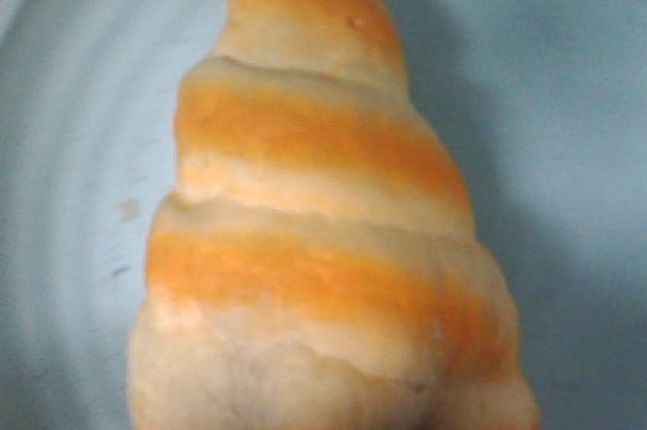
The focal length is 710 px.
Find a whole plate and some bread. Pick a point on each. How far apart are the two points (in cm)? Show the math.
Whole plate: at (615, 106), depth ≈ 17.3 cm
Bread: at (327, 317), depth ≈ 10.6 cm
Offset across the image ≈ 8.4 cm
Depth offset = 17.3 - 10.6 = 6.7 cm
Total distance = √(offset across the image² + depth offset²) = √(8.4² + 6.7²) = 10.7 cm
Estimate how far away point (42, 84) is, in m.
0.15
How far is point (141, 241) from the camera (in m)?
0.17
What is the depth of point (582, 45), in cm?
17.1
